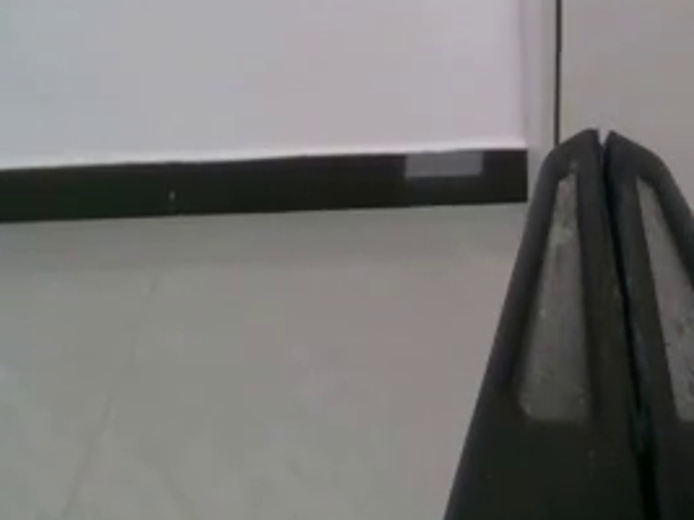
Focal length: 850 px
Q: Report the depth value at the surface at <378, 427>. [m] Answer in a sentence.
A: The camera is separated from the surface at <378, 427> by 0.622 m.
Q: What's the range from the camera to the surface at <380, 35> (m)? Answer in a sentence.
A: The distance between the camera and the surface at <380, 35> comes out to 0.660 m.
Q: depth of the surface at <97, 495>
[m] Answer in a sentence.
A: The distance between the lens and the surface at <97, 495> is 0.628 m.
Q: Estimate the distance between the camera and the surface at <271, 35>. [m] Answer in a sentence.
A: Measured from the camera, the surface at <271, 35> is 0.671 m away.
Q: how far away is the surface at <14, 144> from the camera in this shot
[m] Answer in a sentence.
A: From where the picture was taken, the surface at <14, 144> is about 0.767 m away.
Q: Report the depth value at the surface at <445, 222>. [m] Answer in a sentence.
A: From where the picture was taken, the surface at <445, 222> is about 0.741 m away.
Q: In this picture, how far from the camera is the surface at <154, 282> (m)? Answer in a sentence.
A: In this image, the depth of the surface at <154, 282> is roughly 0.748 m.
Q: Any idea how far the surface at <154, 282> is from the surface at <380, 35> (m)? Reply in plain English.
A: Straight-line distance, the surface at <154, 282> to the surface at <380, 35>: 0.279 m.
